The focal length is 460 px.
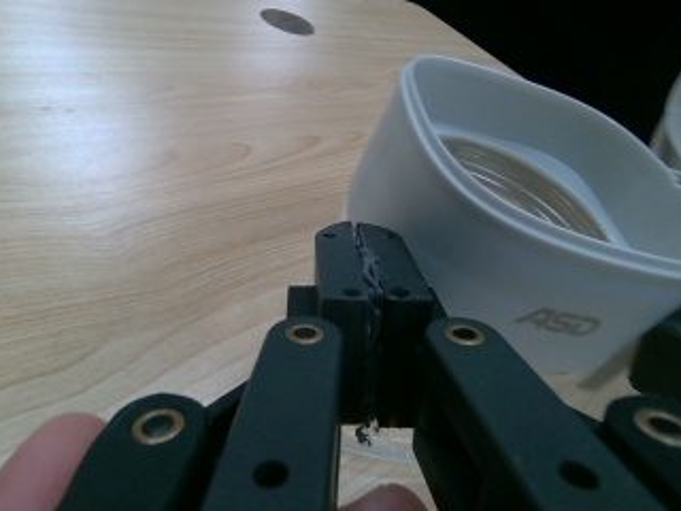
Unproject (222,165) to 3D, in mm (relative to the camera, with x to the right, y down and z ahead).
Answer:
(-60, -46, 232)

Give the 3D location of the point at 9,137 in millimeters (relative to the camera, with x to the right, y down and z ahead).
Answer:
(-146, -52, 193)

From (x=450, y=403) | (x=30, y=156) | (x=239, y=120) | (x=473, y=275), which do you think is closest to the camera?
(x=450, y=403)

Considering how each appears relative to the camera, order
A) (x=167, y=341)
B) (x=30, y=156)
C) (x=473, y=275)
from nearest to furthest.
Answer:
(x=473, y=275) → (x=167, y=341) → (x=30, y=156)

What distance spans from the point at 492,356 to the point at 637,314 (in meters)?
0.054

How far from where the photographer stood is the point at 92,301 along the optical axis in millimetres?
155

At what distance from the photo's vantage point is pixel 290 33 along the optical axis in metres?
0.389

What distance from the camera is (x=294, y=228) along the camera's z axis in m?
0.218

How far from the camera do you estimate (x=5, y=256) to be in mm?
155

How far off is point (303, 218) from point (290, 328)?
153 mm

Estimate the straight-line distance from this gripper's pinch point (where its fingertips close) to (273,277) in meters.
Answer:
0.086

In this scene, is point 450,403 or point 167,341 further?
point 167,341

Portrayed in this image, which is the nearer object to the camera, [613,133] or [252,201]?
[613,133]

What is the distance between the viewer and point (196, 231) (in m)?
0.195

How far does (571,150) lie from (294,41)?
272 millimetres

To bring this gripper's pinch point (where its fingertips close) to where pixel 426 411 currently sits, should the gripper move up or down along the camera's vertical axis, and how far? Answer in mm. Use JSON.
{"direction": "down", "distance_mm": 25}

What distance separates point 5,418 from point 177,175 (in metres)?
0.125

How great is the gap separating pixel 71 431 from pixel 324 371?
3.6 cm

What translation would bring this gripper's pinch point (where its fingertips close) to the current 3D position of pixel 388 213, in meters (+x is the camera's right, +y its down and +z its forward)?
(0.010, -0.012, 0.006)

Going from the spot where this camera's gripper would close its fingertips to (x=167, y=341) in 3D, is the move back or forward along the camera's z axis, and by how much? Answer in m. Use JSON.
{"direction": "forward", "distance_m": 0.043}

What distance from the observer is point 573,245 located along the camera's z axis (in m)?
0.093

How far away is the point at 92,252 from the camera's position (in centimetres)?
16.9

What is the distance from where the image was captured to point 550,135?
0.575 feet

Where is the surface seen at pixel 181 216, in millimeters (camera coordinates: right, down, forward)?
(-69, -17, 197)

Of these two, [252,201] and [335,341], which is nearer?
[335,341]

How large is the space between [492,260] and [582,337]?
3.3 centimetres

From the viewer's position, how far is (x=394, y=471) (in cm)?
14.7
